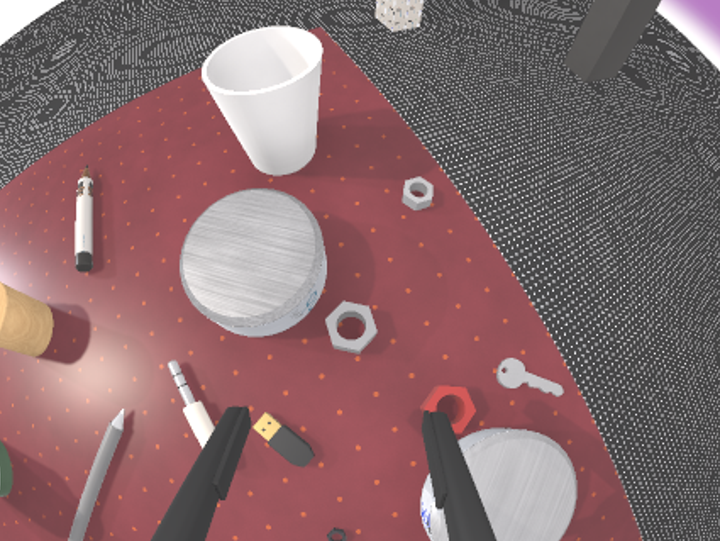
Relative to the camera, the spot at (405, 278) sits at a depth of 0.22 m.
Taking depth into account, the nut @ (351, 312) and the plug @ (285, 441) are 0.08 m apart.
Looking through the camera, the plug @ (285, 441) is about 0.18 m away.
